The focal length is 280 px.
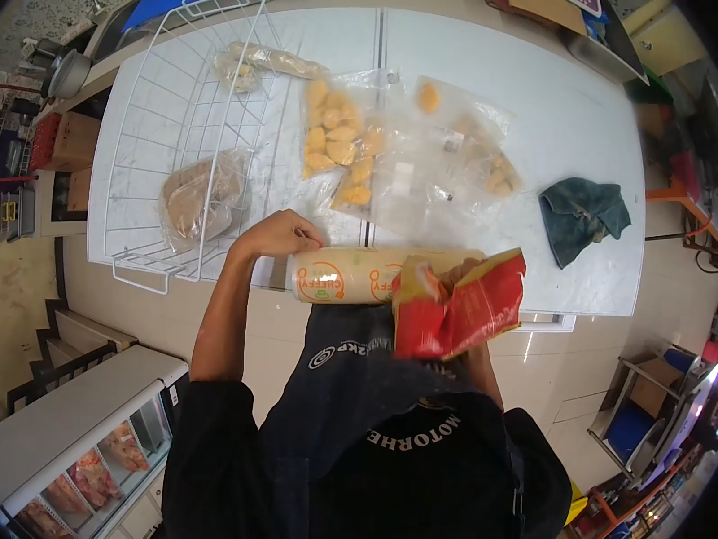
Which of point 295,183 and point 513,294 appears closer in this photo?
point 513,294

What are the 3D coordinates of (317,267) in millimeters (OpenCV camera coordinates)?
(-64, -3, 424)

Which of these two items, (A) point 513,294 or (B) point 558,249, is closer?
(A) point 513,294

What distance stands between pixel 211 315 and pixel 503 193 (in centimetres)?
53.4

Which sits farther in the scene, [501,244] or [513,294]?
[501,244]

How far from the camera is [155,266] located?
336mm

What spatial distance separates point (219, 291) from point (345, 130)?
0.331 meters

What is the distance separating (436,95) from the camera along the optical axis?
1.409 ft

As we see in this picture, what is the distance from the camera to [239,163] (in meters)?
0.459

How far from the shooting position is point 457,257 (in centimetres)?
43.4

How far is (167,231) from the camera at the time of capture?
405 millimetres

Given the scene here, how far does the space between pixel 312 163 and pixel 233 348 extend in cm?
33.0

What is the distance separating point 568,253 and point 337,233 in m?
0.494

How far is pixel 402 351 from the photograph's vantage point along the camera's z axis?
0.244 meters

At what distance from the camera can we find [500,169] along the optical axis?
0.449 metres

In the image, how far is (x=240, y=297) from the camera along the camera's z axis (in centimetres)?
35.6

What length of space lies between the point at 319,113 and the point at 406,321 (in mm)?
381

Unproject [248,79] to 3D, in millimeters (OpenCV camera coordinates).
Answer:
(-208, -369, 414)

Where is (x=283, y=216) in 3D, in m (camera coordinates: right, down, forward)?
(-0.110, -0.077, 0.389)

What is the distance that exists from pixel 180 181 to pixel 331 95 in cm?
31.6

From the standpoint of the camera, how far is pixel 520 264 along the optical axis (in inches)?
11.36
